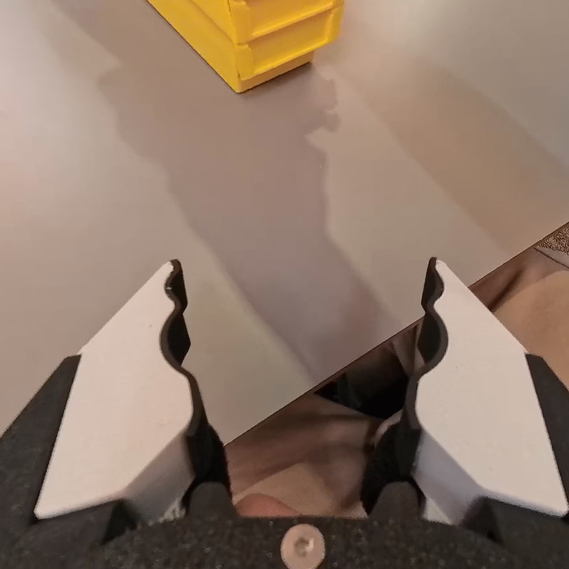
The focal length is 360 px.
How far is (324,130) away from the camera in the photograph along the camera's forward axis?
293 millimetres

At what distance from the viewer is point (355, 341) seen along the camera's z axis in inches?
8.62

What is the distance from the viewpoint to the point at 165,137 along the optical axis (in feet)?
0.930

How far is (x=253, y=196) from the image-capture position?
0.863 ft

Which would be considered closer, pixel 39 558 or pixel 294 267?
pixel 39 558

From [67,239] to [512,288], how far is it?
1.134 ft

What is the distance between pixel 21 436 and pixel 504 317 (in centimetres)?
32.5

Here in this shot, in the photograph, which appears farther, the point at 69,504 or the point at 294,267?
the point at 294,267

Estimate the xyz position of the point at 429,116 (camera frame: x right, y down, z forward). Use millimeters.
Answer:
(124, -142, 303)

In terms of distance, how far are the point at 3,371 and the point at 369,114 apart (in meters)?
0.308

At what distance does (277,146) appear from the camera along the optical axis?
0.284m

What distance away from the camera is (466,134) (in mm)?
297

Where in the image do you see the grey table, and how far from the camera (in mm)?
(18, 155), 272 mm

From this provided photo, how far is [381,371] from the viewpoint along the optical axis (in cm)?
29.8

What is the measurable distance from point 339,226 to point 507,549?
22.0 centimetres

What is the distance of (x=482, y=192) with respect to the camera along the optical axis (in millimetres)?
271

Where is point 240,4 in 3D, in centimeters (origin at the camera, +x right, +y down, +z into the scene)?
(-2.6, -17.3, 23.2)
